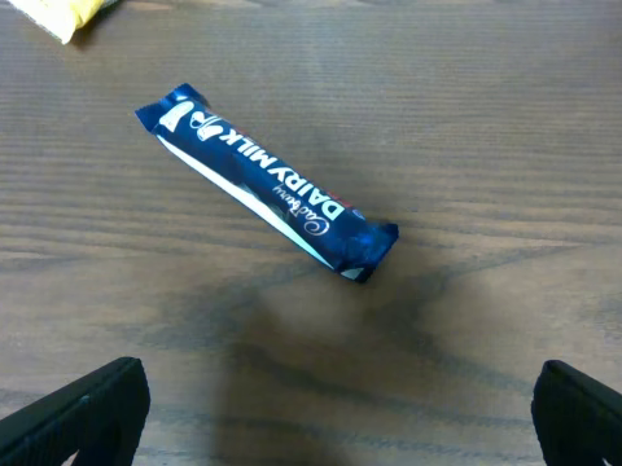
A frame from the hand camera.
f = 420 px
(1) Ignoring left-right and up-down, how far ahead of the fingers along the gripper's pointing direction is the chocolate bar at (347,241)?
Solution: Roughly 99 mm ahead of the tips.
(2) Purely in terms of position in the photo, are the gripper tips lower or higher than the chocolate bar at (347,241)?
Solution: The gripper tips are lower in the photo.
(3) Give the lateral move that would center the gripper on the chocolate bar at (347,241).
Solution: Looks like 5 mm to the right.
